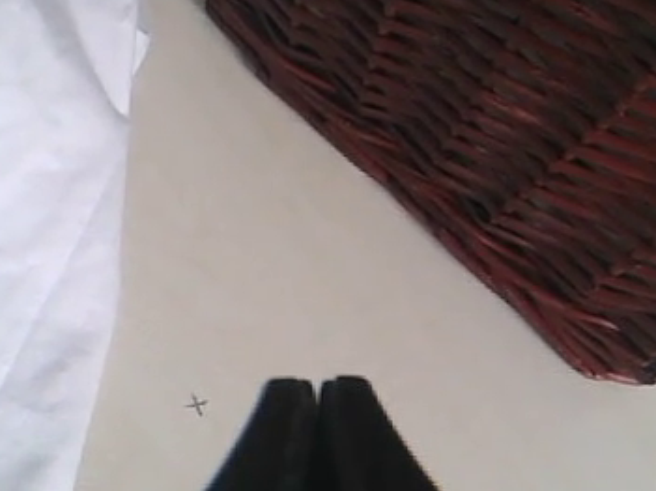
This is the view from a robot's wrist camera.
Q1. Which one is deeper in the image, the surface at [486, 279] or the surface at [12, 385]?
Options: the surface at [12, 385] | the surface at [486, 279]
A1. the surface at [486, 279]

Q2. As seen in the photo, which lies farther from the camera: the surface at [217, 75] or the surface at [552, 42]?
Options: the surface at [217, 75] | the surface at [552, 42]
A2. the surface at [217, 75]

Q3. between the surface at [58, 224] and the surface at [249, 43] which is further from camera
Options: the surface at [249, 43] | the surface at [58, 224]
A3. the surface at [249, 43]

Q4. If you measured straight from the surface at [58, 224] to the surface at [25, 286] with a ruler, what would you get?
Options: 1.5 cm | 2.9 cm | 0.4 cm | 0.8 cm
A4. 2.9 cm

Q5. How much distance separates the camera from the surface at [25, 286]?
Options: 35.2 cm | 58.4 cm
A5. 35.2 cm

